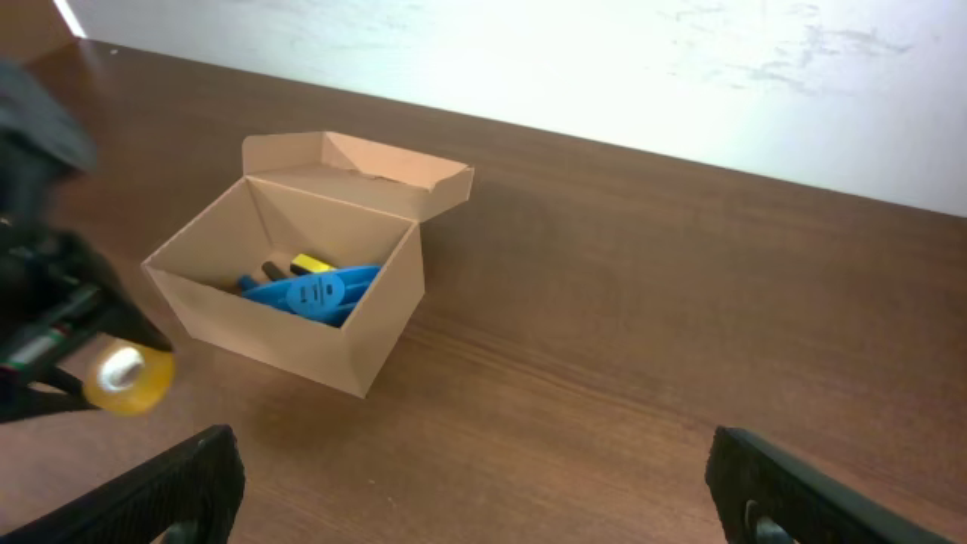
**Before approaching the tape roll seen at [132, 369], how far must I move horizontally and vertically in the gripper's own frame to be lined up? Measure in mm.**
242 to the left, then 131 down

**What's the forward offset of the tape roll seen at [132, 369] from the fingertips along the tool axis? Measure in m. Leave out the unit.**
0.204

